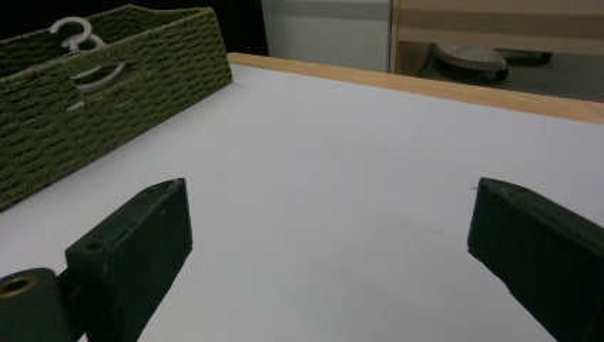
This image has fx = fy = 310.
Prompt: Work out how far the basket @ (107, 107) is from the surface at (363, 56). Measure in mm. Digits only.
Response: 1372

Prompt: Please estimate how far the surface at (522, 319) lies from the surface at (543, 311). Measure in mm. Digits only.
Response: 155

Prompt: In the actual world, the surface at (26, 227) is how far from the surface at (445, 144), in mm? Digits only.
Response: 449

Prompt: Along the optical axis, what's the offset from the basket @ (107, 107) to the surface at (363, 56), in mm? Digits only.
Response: 1151

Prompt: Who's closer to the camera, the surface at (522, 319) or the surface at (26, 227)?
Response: surface at (522, 319)

